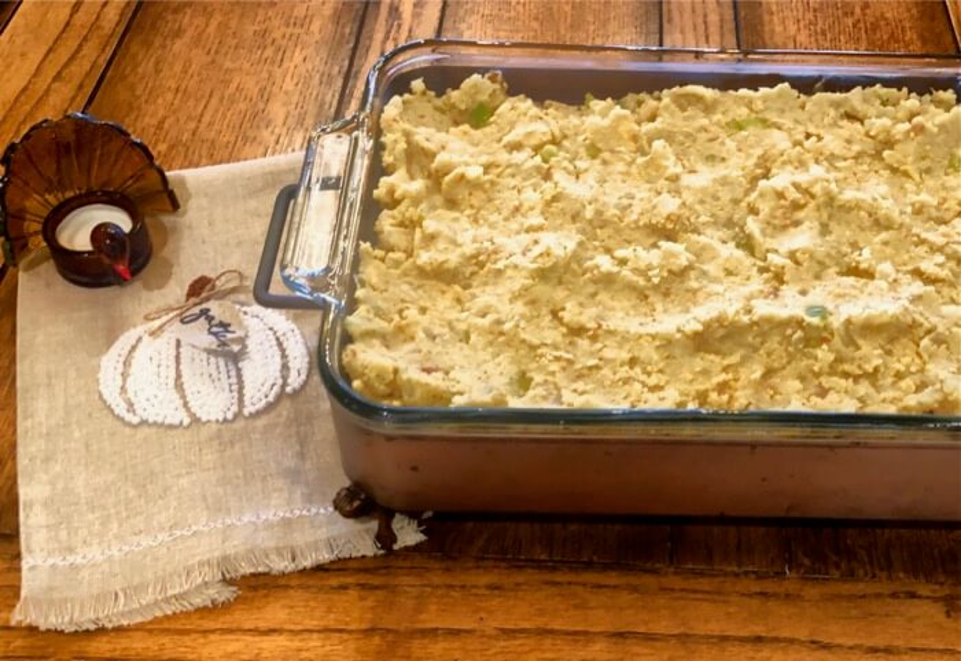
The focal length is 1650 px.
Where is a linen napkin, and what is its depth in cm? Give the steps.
Location: (161, 476)
Edges: (148, 616), (194, 171)
Size in the image = √((194 - 148)² + (616 - 171)²) = 447 px
Actual size ≈ 21.2 cm
Depth = focal length × actual size / size in the image = 1650 × 21.2 / 447 = 78.3 cm
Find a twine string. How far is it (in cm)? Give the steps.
Location: (198, 300)
Edges: (150, 331), (242, 274)
Size in the image = √((242 - 150)² + (331 - 274)²) = 108 px
Actual size ≈ 5.6 cm
Depth = focal length × actual size / size in the image = 1650 × 5.6 / 108 = 85.6 cm
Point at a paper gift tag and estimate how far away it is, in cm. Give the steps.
Location: (213, 327)
Edges: (173, 323), (246, 331)
Size in the image = √((246 - 173)² + (331 - 323)²) = 73 px
Actual size ≈ 3.7 cm
Depth = focal length × actual size / size in the image = 1650 × 3.7 / 73 = 83.6 cm
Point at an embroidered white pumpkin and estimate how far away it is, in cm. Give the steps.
Location: (203, 367)
Edges: (99, 384), (305, 348)
Size in the image = √((305 - 99)² + (384 - 348)²) = 209 px
Actual size ≈ 10.4 cm
Depth = focal length × actual size / size in the image = 1650 × 10.4 / 209 = 82.1 cm
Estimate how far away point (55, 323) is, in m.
0.831
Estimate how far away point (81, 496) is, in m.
0.771
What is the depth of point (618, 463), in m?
0.715
